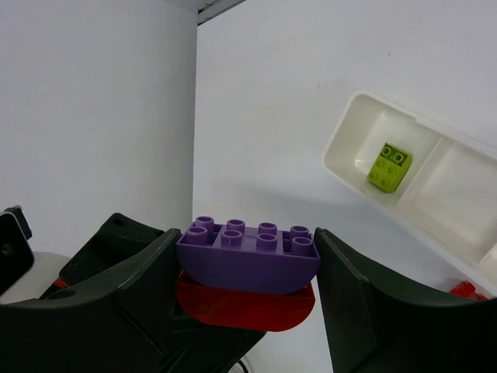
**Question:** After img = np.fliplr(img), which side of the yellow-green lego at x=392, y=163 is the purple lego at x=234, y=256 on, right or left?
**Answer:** right

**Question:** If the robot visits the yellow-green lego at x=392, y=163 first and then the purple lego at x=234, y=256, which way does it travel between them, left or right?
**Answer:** left

